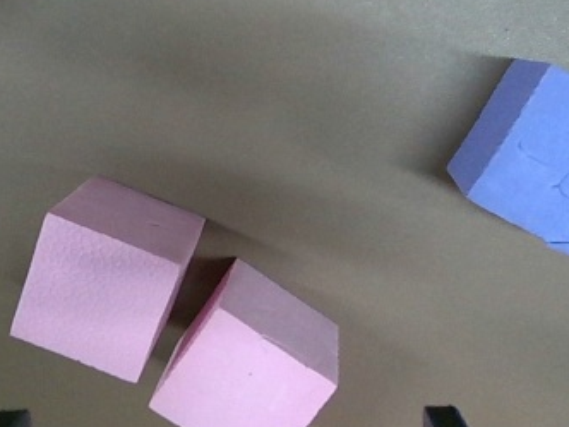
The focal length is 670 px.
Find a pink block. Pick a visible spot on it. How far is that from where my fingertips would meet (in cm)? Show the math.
Where the fingertips would meet: pixel (228, 417), depth ≈ 16.4 cm
Pink block: pixel (115, 246), depth ≈ 26.9 cm
Ahead = object depth − fingertip depth = 26.9 − 16.4 = 10.5 cm
Right of the fingertips ≈ -5.3 cm
Down from the fingertips ≈ -3.1 cm
Distance = √(ahead² + right² + down²) = √(10.5² + (-5.3)² + (-3.1)²) = 12.2 cm
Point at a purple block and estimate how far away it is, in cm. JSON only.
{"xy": [561, 160], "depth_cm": 24.7}
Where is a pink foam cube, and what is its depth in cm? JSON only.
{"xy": [247, 378], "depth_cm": 28.0}
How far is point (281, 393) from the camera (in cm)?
28.0
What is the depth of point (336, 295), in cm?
33.1
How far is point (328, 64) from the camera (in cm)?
30.6
